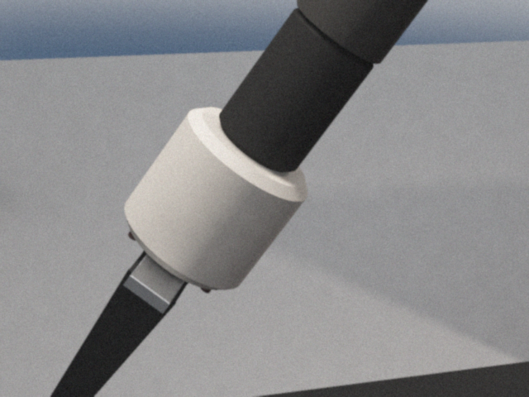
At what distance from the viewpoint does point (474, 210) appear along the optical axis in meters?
3.41

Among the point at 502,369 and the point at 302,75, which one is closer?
the point at 302,75

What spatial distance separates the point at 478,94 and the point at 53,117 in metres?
1.68

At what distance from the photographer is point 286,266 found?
2983mm

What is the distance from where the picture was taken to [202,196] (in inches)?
18.65

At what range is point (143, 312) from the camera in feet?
1.61

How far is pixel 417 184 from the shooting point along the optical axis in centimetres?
359.7

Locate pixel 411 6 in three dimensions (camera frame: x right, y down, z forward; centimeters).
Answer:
(5.8, -7.6, 45.8)

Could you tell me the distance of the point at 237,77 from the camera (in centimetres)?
468.0

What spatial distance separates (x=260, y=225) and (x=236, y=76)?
166.97 inches

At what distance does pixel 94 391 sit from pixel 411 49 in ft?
15.88

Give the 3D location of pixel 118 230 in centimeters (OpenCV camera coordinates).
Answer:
(-39.9, 8.7, 316.3)

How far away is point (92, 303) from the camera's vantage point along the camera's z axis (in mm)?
2742

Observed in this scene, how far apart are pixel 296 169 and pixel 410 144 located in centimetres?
350.7

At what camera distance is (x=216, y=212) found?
474 mm

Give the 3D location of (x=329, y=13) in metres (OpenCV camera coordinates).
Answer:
(0.026, -0.073, 0.456)

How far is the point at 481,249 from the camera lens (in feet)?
10.30

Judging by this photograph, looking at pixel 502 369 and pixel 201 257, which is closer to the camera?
pixel 201 257

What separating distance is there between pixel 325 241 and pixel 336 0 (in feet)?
8.88

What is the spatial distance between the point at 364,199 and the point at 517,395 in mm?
2504
